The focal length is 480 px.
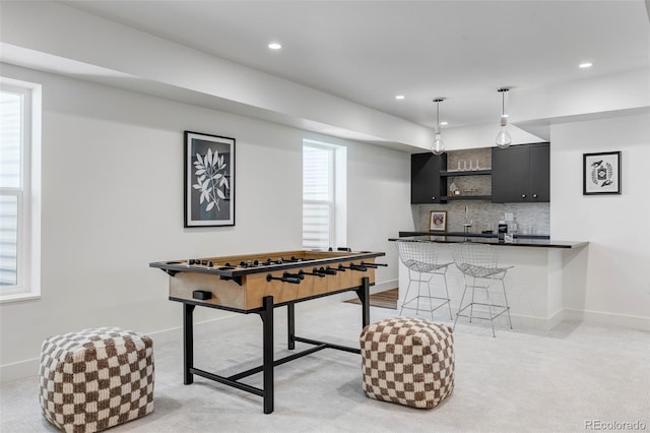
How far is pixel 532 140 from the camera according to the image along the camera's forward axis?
6.92 m

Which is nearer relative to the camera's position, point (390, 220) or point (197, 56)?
point (197, 56)

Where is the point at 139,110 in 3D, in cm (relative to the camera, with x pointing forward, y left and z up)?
(424, 165, 95)

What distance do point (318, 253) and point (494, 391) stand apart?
1751 mm

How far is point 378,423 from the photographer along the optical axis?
2.71 m

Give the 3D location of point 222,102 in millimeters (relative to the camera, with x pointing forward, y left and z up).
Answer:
(4531, 972, 1089)

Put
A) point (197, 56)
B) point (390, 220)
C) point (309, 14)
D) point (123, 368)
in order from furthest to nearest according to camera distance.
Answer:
point (390, 220)
point (197, 56)
point (309, 14)
point (123, 368)

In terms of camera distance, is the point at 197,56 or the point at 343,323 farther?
the point at 343,323

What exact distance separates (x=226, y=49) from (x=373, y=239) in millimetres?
4011

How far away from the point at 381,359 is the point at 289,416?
652 millimetres

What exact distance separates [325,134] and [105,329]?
406 centimetres

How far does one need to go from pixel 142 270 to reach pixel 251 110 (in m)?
1.91

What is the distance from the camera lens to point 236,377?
322 cm

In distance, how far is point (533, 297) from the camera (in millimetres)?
5023

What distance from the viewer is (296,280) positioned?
115 inches

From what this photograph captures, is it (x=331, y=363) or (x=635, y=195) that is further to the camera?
(x=635, y=195)

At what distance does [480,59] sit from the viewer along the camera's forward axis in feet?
14.3

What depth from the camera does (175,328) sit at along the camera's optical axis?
4516 millimetres

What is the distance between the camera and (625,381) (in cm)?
338

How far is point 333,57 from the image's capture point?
4332 millimetres

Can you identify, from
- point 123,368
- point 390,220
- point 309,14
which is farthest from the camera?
point 390,220

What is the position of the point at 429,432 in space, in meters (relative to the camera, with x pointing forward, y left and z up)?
(2.59, -0.57, -1.18)

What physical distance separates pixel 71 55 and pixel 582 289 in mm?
5499
